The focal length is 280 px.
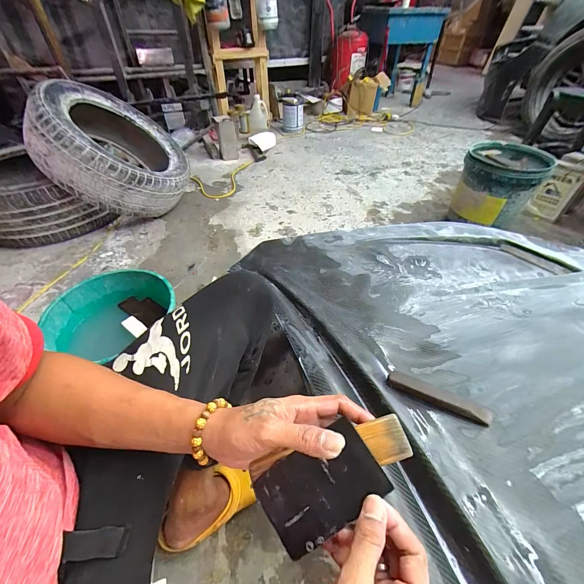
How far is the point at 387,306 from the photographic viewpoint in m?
0.562

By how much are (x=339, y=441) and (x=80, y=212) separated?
138.4 cm

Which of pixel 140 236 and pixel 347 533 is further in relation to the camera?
pixel 140 236

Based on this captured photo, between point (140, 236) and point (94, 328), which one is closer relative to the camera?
point (94, 328)

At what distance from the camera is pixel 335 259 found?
678 millimetres

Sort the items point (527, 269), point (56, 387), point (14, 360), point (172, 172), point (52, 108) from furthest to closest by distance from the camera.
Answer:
point (172, 172) → point (52, 108) → point (527, 269) → point (56, 387) → point (14, 360)

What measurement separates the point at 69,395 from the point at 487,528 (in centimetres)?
47.3

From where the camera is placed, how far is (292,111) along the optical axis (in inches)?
90.72

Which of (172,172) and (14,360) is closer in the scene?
(14,360)

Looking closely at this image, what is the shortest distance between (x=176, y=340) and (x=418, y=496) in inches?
15.09

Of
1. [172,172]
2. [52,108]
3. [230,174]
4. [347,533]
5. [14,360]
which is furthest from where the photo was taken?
[230,174]

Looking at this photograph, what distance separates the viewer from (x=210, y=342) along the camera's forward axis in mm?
419

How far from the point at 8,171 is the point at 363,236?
1.614 m

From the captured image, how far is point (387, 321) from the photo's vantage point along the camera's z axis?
535 mm

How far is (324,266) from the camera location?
66.0cm

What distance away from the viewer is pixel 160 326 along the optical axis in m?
0.442

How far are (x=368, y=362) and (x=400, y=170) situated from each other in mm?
1698

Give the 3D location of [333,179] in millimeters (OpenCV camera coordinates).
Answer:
(251, -681, 1708)

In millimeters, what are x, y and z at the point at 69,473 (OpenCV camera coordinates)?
(-243, 198, 310)

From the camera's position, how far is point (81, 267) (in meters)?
1.117

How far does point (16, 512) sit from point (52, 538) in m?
0.057

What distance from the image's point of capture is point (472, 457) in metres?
0.370

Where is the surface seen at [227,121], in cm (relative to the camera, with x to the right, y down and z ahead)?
(-42.4, -111.2, 184.7)
